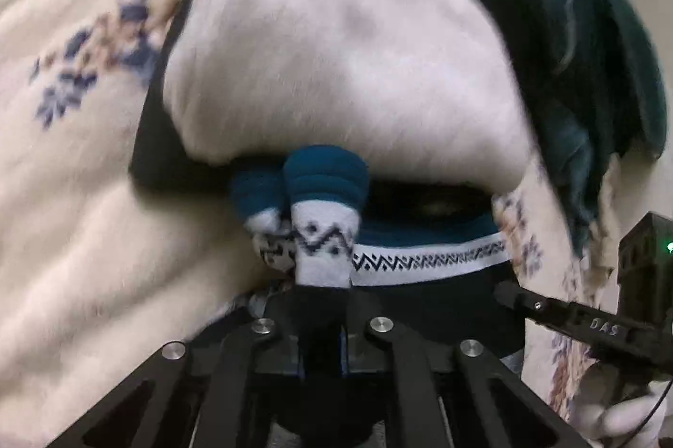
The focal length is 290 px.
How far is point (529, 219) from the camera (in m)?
0.305
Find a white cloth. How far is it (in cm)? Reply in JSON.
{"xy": [316, 34], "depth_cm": 10.7}
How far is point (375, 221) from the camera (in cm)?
15.7
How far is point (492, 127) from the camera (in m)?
0.155
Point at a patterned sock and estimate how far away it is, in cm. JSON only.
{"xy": [327, 180], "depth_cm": 10.5}
